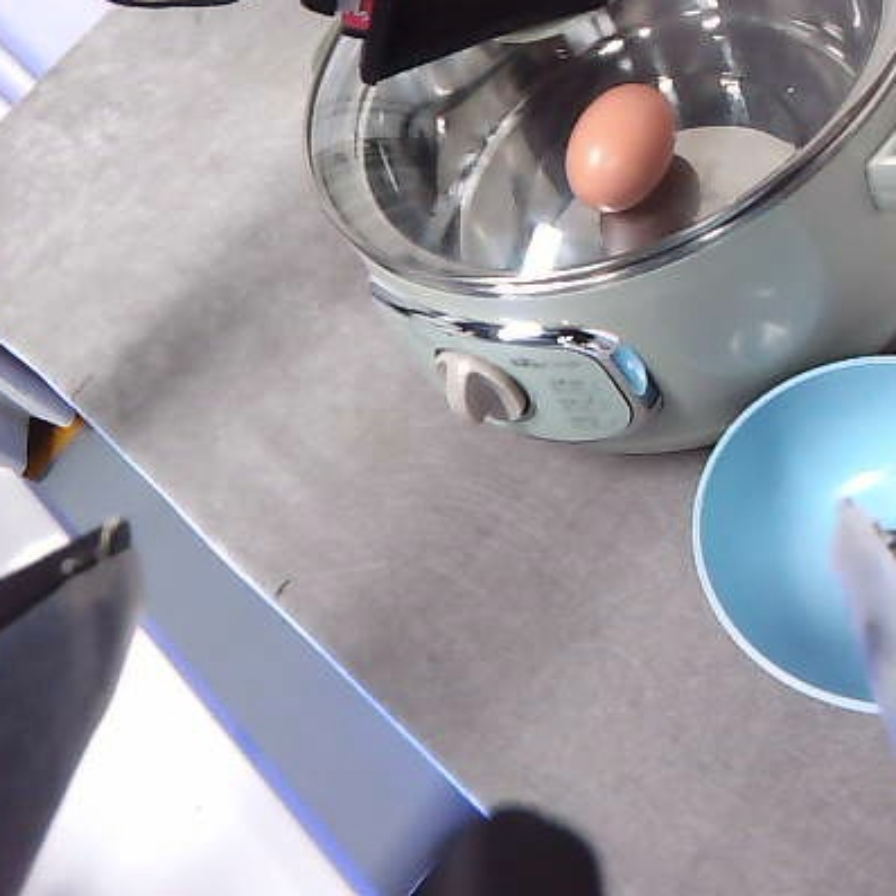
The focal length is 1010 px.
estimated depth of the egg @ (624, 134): 41 cm
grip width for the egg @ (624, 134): 4 cm
